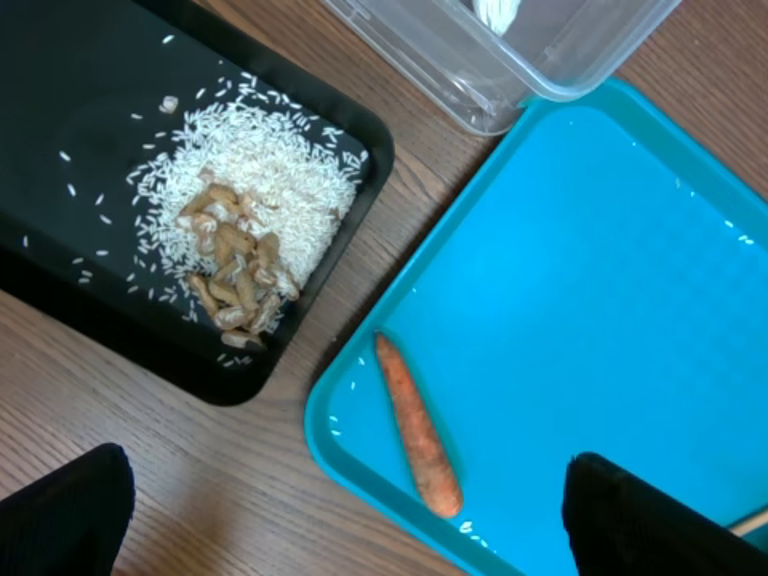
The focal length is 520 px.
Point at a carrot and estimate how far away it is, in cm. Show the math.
Pixel: (436, 480)
Edge pixels: (376, 339), (451, 517)
Size in the image = sqrt((451 - 376)^2 + (517 - 339)^2) = 193 px
Actual size ≈ 12.3 cm
Distance = focal length * actual size / size in the image = 520 * 12.3 / 193 = 33.1 cm
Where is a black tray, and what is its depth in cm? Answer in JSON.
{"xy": [69, 66], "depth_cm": 30.5}
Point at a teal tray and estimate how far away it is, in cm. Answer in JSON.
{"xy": [621, 319], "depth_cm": 34.2}
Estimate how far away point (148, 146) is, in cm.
31.2
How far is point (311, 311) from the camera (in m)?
0.333
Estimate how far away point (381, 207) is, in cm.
32.7
